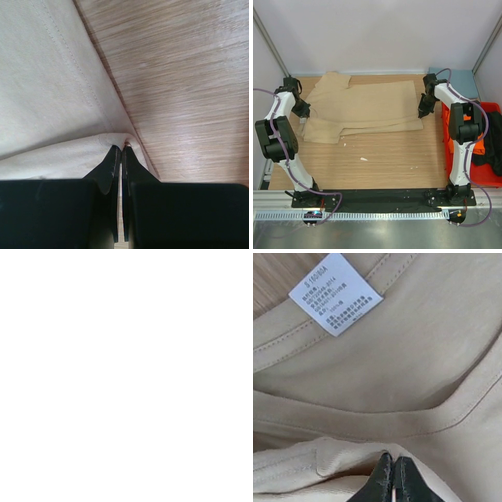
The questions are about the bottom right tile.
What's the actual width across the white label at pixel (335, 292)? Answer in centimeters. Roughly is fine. 3 centimeters.
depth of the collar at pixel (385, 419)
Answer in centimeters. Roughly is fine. 22 centimeters.
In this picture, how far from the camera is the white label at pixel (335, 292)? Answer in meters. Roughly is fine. 0.17 meters.
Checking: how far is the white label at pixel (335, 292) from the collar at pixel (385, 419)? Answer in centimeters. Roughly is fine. 8 centimeters.
